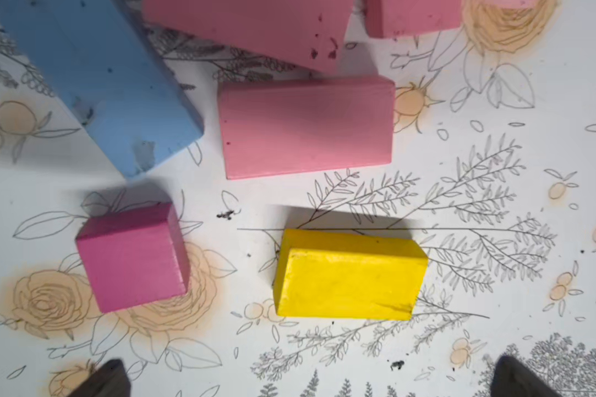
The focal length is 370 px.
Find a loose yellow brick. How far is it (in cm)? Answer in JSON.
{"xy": [350, 275], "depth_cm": 14.8}
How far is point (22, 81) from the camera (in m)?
0.118
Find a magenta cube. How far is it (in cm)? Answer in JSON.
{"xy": [131, 255], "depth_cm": 12.7}
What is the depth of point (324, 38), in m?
0.118
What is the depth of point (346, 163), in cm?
13.3
